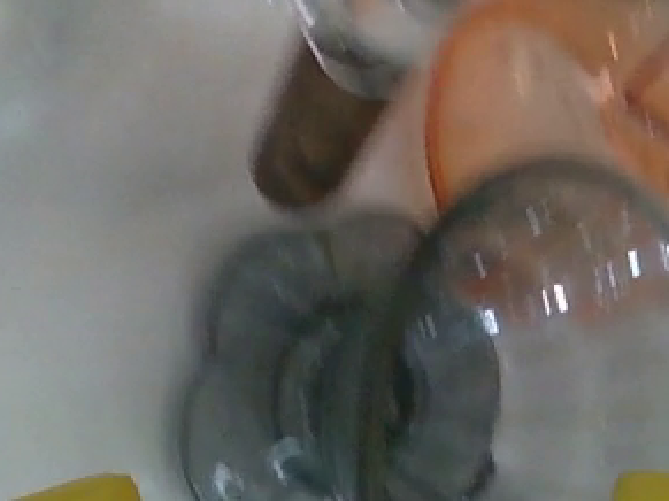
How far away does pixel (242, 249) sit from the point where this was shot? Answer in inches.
8.8 in
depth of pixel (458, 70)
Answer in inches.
10.6 in
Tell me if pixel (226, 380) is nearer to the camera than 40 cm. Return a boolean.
true
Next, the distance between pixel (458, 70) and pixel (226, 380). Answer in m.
0.118 m
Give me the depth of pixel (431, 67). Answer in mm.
262 mm
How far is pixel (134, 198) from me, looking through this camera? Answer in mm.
207 mm
